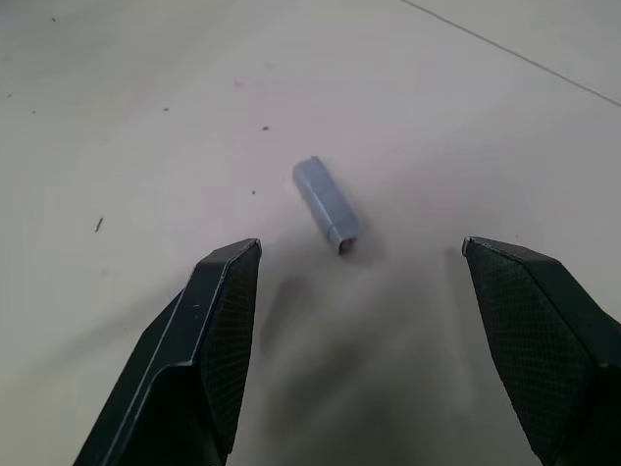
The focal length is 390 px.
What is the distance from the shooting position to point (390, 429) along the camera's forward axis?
0.299 feet

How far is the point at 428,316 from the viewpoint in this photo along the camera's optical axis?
10.9cm

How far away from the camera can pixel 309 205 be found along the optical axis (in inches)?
5.06

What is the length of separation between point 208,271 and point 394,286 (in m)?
0.061

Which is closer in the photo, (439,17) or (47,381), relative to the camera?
(47,381)

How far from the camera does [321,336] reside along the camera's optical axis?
10.5 cm

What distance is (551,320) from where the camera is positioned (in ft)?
0.214

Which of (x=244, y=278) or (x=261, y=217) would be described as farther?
(x=261, y=217)

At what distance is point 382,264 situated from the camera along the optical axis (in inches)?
4.66

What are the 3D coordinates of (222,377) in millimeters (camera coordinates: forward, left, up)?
(67, 15, -25)

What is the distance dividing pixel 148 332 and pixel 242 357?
0.073 ft

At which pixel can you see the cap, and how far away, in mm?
(328,203), 123 mm

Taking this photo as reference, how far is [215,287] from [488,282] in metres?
0.061

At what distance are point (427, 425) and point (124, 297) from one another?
0.291ft

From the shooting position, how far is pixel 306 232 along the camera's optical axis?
12.5 centimetres

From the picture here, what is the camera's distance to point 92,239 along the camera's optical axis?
12.3 cm

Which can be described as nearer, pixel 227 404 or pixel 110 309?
pixel 227 404

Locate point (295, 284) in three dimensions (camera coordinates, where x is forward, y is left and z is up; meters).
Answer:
(0.114, 0.004, -0.015)
